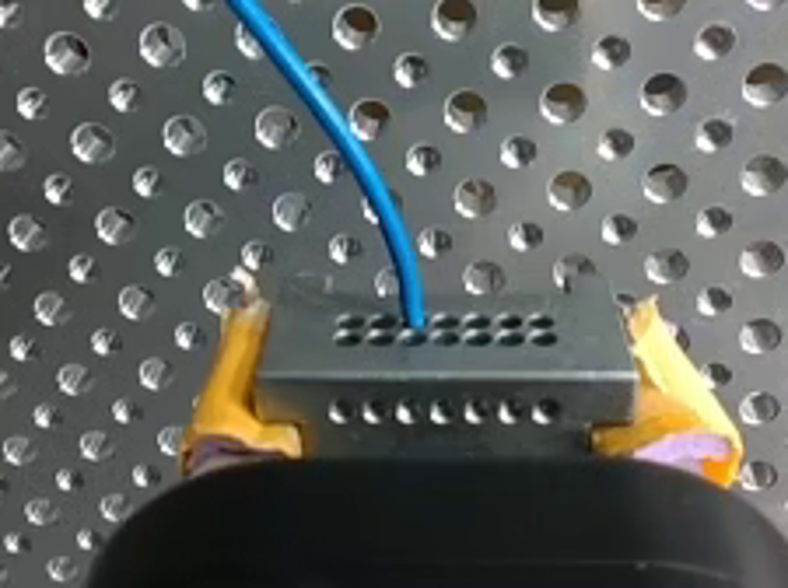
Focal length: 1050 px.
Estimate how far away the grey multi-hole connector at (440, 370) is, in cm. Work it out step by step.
Actual span ≈ 4.3 cm
Endpoints: (261, 366), (635, 375)
Apparent span = sqrt((635 - 261)^2 + (375 - 366)^2) = 374 px
Depth = focal length * actual span / apparent span = 1050 * 4.3 / 374 = 12.1 cm
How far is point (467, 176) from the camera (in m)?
0.225
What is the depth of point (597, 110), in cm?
21.7
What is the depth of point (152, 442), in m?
0.263
